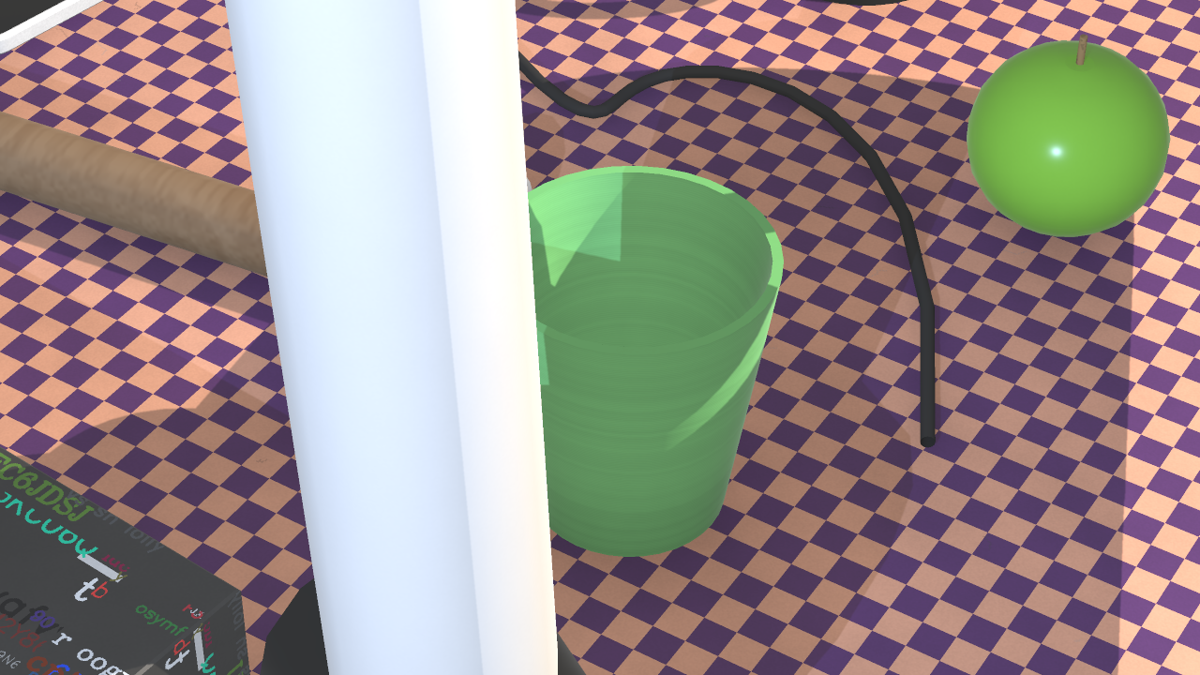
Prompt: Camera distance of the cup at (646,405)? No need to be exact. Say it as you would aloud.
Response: Seventy-one centimetres.

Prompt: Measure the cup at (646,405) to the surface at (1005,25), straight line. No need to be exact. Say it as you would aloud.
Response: Thirty-two centimetres.

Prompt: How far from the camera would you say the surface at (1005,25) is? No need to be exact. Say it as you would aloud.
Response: Ninety-six centimetres.

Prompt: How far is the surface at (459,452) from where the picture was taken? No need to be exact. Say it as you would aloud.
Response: Fifty centimetres.

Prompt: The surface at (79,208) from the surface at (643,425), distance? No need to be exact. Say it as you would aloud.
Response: Twenty-four centimetres.

